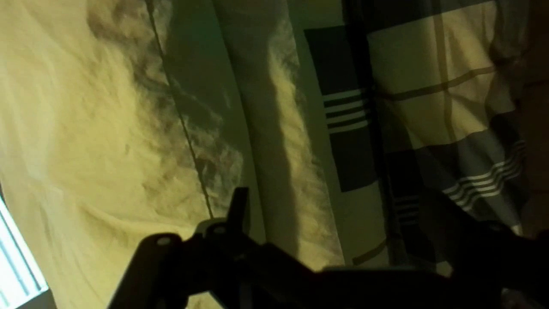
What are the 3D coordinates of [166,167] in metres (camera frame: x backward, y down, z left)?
(-0.185, 0.006, 0.064)

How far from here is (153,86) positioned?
169 millimetres

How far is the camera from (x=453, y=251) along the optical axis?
0.129 meters

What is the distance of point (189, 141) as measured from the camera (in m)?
0.182

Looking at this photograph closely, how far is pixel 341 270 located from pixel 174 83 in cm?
13.1

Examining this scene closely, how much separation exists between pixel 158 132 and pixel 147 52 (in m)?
0.043

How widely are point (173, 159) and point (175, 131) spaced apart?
0.017 metres

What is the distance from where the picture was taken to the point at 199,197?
0.190m

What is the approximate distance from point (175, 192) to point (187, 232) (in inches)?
1.08

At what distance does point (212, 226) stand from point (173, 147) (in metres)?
0.080

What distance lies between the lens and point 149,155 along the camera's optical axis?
0.184 meters

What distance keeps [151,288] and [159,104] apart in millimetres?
112

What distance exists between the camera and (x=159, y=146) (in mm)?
180

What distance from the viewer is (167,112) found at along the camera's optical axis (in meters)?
0.175

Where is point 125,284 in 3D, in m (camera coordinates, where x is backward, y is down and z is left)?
(-0.088, 0.036, 0.042)

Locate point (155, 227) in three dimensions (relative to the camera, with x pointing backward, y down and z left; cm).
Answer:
(-20.5, 4.7, 7.8)

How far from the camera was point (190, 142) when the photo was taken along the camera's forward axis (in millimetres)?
182

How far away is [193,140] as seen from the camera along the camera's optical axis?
0.183m
